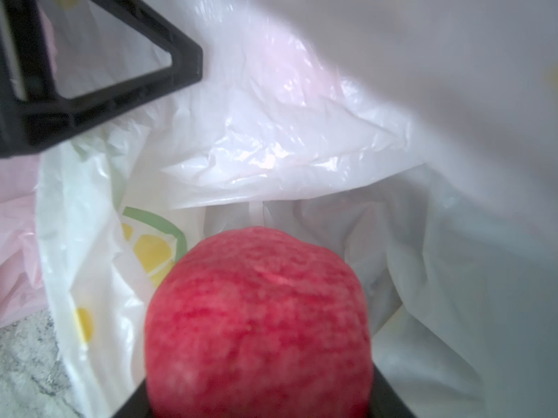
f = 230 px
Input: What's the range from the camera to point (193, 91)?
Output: ~0.118 m
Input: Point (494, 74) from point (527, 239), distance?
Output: ~0.099 m
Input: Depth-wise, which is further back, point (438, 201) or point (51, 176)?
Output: point (438, 201)
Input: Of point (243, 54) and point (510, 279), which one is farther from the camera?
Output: point (510, 279)
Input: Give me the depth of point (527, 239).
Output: ~0.145 m
